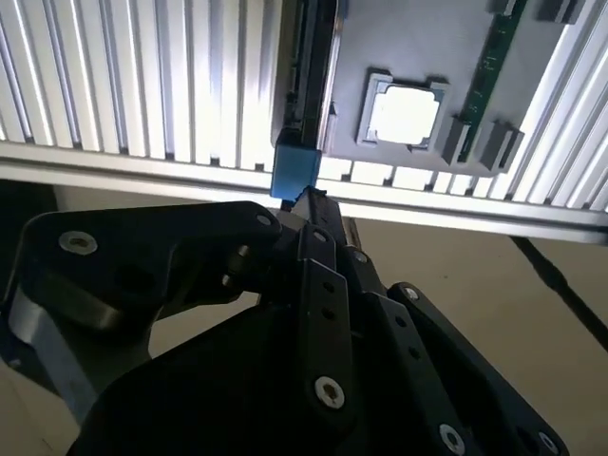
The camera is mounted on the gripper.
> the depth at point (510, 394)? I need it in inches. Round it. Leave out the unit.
3
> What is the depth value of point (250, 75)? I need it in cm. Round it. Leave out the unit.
29
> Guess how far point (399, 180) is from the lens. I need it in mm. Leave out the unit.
343
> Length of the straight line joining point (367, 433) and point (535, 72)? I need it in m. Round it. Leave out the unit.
0.32
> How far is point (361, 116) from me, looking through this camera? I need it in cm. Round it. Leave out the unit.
30
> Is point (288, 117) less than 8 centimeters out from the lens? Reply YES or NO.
NO
